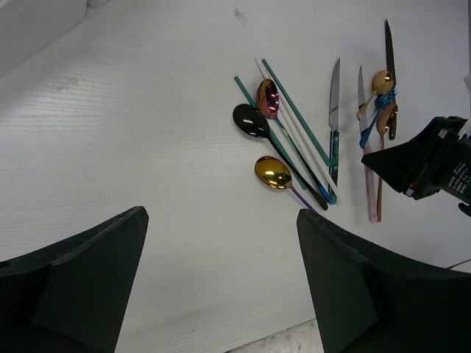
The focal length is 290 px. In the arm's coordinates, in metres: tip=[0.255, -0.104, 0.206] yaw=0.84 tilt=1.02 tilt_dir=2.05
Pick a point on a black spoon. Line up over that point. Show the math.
Black spoon: at (250, 120)
Going straight down, the gripper lands at: (142, 201)
Error right in the picture ≈ 0.129 m
Error up in the picture ≈ 0.101 m
Picture right, in the arm's axes = (cos(yaw), sin(yaw)) = (cos(0.84), sin(0.84)) = (0.667, 0.745)
Picture up, in the arm's axes = (-sin(yaw), cos(yaw)) = (-0.745, 0.667)
Move = error right × picture right + error up × picture up = 0.129 × (0.667, 0.745) + 0.101 × (-0.745, 0.667) = (0.011, 0.163) m
New position = tip + move = (0.255, -0.104) + (0.011, 0.163) = (0.266, 0.059) m
Distance to move = √(0.011² + 0.163²) = 0.163 m
Lined up already (within 0.02 m)? 0.163 ≥ 0.02, so no
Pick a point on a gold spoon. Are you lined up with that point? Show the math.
Gold spoon: at (273, 173)
Going straight down, the gripper lands at: (142, 201)
Error right in the picture ≈ 0.164 m
Error up in the picture ≈ 0.036 m
Picture right, in the arm's axes = (cos(yaw), sin(yaw)) = (cos(0.84), sin(0.84)) = (0.667, 0.745)
Picture up, in the arm's axes = (-sin(yaw), cos(yaw)) = (-0.745, 0.667)
Move = error right × picture right + error up × picture up = 0.164 × (0.667, 0.745) + 0.036 × (-0.745, 0.667) = (0.083, 0.146) m
New position = tip + move = (0.255, -0.104) + (0.083, 0.146) = (0.338, 0.042) m
Distance to move = √(0.083² + 0.146²) = 0.168 m
Lined up (within 0.02 m)? 0.168 ≥ 0.02, so no
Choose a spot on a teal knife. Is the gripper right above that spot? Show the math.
Teal knife: at (335, 110)
Going straight down, the gripper lands at: (142, 201)
Error right in the picture ≈ 0.290 m
Error up in the picture ≈ 0.139 m
Picture right, in the arm's axes = (cos(yaw), sin(yaw)) = (cos(0.84), sin(0.84)) = (0.667, 0.745)
Picture up, in the arm's axes = (-sin(yaw), cos(yaw)) = (-0.745, 0.667)
Move = error right × picture right + error up × picture up = 0.290 × (0.667, 0.745) + 0.139 × (-0.745, 0.667) = (0.090, 0.309) m
New position = tip + move = (0.255, -0.104) + (0.090, 0.309) = (0.345, 0.205) m
Distance to move = √(0.090² + 0.309²) = 0.322 m
Lined up (within 0.02 m)? 0.322 ≥ 0.02, so no
